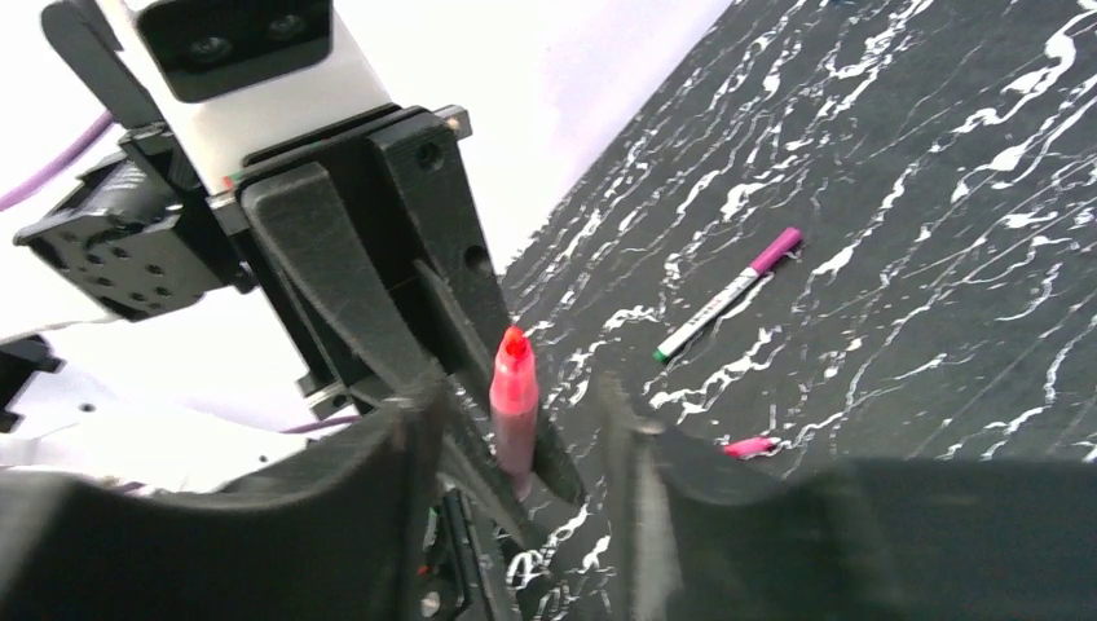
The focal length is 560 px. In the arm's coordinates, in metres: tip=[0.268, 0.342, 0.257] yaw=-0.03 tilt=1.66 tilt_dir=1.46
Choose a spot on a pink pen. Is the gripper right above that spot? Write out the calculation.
Pink pen: at (515, 395)
Where the gripper would land: (864, 610)
Gap right in the image ≈ 0.012 m (measured parallel to the ground, though from here the point appears left of the landing spot)
Gap up in the image ≈ -0.018 m (measured parallel to the ground, though from here the point appears above the landing spot)
Image right, in the arm's axes = (cos(yaw), sin(yaw)) = (cos(-0.03), sin(-0.03)) = (1.000, -0.030)
Image up, in the arm's axes = (-sin(yaw), cos(yaw)) = (0.030, 1.000)
Move = gap right × image right + gap up × image up = 0.012 × (1.000, -0.030) + (-0.018) × (0.030, 1.000) = (0.011, -0.018) m
Target = tip + move = (0.268, 0.342) + (0.011, -0.018) = (0.279, 0.324) m
Distance to move = √(0.011² + (-0.018)²) = 0.021 m
Lined up (within 0.02 m)? 0.021 ≥ 0.02, so no
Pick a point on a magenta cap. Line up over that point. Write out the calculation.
Magenta cap: at (789, 238)
Where the gripper would land: (864, 610)
Gap right in the image ≈ 0.054 m (measured parallel to the ground, though from here the point appears left of the landing spot)
Gap up in the image ≈ 0.240 m
Image right, in the arm's axes = (cos(yaw), sin(yaw)) = (cos(-0.03), sin(-0.03)) = (1.000, -0.030)
Image up, in the arm's axes = (-sin(yaw), cos(yaw)) = (0.030, 1.000)
Move = gap right × image right + gap up × image up = 0.054 × (1.000, -0.030) + 0.240 × (0.030, 1.000) = (0.061, 0.238) m
Target = tip + move = (0.268, 0.342) + (0.061, 0.238) = (0.329, 0.580) m
Distance to move = √(0.061² + 0.238²) = 0.246 m
Lined up before the move (within 0.02 m)? 0.246 ≥ 0.02, so no
